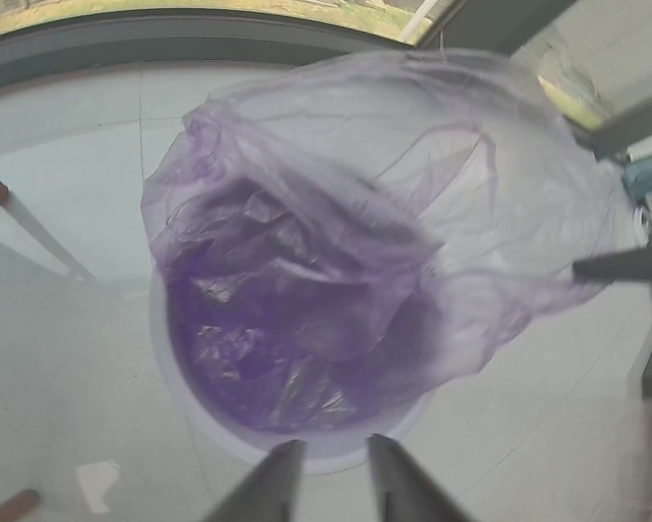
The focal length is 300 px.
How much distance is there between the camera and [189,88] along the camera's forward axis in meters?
0.45

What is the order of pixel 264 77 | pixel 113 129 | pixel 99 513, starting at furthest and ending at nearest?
pixel 264 77
pixel 113 129
pixel 99 513

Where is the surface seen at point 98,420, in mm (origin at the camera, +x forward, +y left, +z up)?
(285, 283, -190)

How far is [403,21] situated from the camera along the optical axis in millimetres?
598

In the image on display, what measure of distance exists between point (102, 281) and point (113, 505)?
0.29 meters

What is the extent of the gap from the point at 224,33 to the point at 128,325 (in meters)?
0.50

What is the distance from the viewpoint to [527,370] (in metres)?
0.61

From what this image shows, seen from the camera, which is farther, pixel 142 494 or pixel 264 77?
pixel 264 77

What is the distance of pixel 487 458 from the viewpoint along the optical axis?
503 millimetres

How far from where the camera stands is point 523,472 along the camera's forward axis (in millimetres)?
535

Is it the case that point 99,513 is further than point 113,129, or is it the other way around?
point 113,129

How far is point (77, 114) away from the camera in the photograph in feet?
1.19

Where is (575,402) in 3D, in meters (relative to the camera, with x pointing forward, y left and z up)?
(0.689, -0.766, -0.416)

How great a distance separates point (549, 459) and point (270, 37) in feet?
3.86

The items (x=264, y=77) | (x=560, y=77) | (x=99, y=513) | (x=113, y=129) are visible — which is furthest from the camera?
(x=560, y=77)

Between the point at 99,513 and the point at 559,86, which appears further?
the point at 559,86

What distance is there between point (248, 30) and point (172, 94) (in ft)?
0.61

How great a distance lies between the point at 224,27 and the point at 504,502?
3.706 ft

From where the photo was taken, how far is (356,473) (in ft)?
1.24

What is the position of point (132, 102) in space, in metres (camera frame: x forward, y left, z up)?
(0.405, 0.307, 0.258)

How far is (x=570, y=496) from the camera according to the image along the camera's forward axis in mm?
599

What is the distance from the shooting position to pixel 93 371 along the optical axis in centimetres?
30.0

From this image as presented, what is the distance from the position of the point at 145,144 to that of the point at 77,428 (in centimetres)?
40.1
